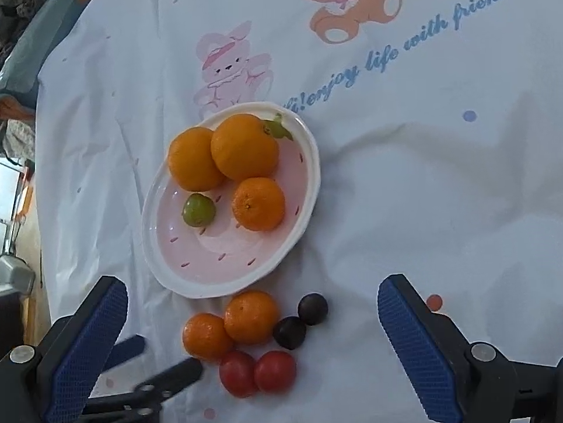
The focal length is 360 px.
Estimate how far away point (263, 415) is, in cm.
22.8
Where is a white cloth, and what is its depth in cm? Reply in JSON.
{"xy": [524, 141], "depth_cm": 19.0}
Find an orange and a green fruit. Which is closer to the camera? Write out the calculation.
Orange: at (245, 151), depth ≈ 30.4 cm
Green fruit: at (200, 207), depth ≈ 34.1 cm
Depths: 30.4 < 34.1
Closer: orange
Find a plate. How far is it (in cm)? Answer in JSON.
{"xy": [219, 259], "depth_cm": 32.5}
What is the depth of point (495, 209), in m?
0.194
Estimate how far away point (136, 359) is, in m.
0.315
